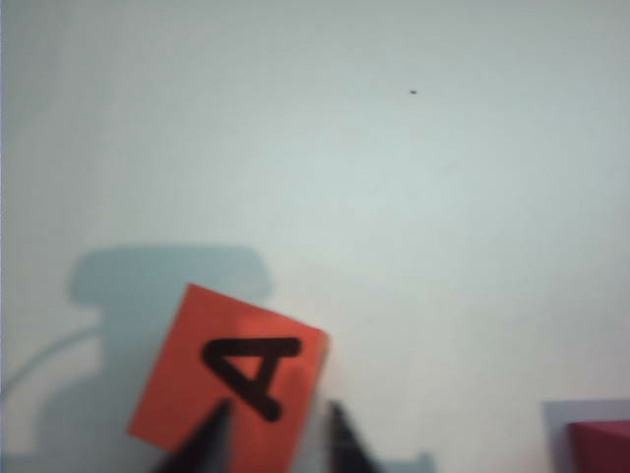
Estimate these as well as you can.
If the photo were rotated 180 degrees, which side of the crimson block at (599, 444) would the orange block at (227, 384) be on, left or right?
Right.
To check whether a tray fits between them, you run a ruler from the orange block at (227, 384) toward the crimson block at (599, 444). Which way in the picture does it point, left or right?
Right.
